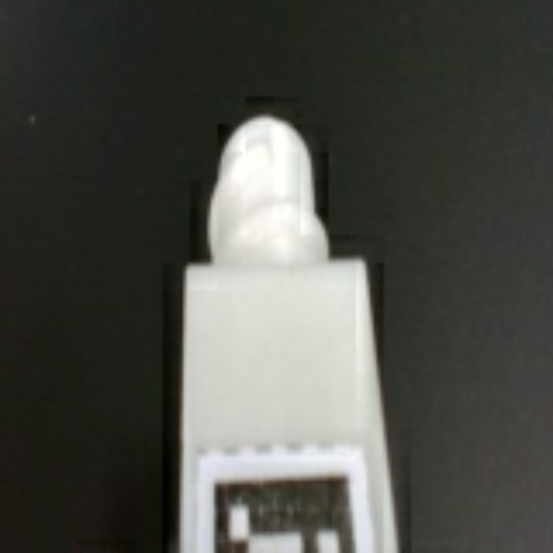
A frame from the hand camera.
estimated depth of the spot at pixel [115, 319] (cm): 12
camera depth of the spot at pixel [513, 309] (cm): 13
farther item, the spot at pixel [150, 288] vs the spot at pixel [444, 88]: spot at pixel [444, 88]
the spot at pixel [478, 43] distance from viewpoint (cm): 16
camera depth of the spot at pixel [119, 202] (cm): 13
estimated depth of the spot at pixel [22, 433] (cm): 11
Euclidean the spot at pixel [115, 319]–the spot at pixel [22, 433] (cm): 2
